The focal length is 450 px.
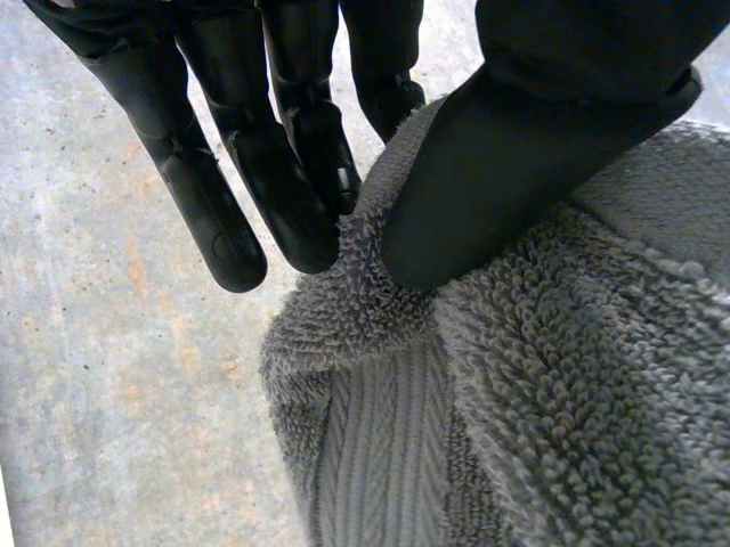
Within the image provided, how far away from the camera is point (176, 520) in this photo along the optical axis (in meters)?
0.636

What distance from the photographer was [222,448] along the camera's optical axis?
0.667 meters

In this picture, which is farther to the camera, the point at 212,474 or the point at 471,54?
the point at 471,54

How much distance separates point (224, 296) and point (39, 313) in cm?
26.5

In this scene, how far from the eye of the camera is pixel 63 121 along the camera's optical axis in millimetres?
722

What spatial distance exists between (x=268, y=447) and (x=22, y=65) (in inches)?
29.04

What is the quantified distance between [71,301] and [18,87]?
0.369 m

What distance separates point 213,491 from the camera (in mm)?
652

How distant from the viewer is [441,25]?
801mm

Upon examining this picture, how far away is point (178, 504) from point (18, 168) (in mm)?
572

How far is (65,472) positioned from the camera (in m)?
0.622

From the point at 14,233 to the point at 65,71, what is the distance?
11.28 inches

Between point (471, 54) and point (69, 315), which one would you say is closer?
point (69, 315)

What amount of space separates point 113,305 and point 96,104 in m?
0.343

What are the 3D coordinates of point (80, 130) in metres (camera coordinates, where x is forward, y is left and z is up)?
(0.724, 0.466, 0.240)

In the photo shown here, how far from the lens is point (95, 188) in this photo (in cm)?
70.9

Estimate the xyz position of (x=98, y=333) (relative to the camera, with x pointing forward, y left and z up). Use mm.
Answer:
(667, 401, -84)

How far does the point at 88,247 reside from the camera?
0.689 m

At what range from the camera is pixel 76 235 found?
2.263 ft

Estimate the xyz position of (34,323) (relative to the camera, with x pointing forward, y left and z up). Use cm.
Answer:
(65.4, 48.8, -6.8)
